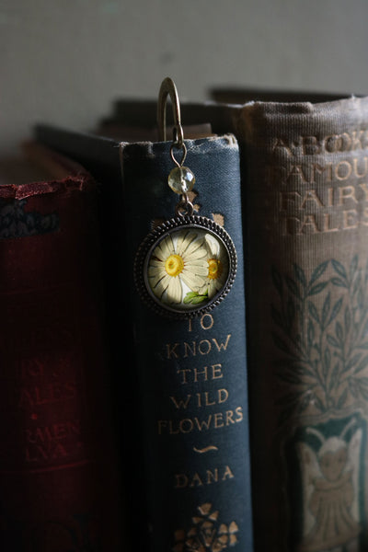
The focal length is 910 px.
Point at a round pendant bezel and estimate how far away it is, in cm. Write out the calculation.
Location: (157, 239)
Endpoints: (149, 306), (216, 223)
Apparent size = sqrt((216 - 149)**2 + (306 - 223)**2) = 107 px
Real size ~ 3.0 cm
Distance = focal length * real size / apparent size = 910 * 3.0 / 107 = 25.5 cm
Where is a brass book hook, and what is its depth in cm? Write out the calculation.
Location: (162, 111)
Endpoints: (166, 78), (176, 146)
Apparent size = sqrt((176 - 166)**2 + (146 - 78)**2) = 69 px
Real size ~ 2.0 cm
Distance = focal length * real size / apparent size = 910 * 2.0 / 69 = 26.4 cm
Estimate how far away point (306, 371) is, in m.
0.29
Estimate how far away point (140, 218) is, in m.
0.26
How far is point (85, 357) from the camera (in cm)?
28.0
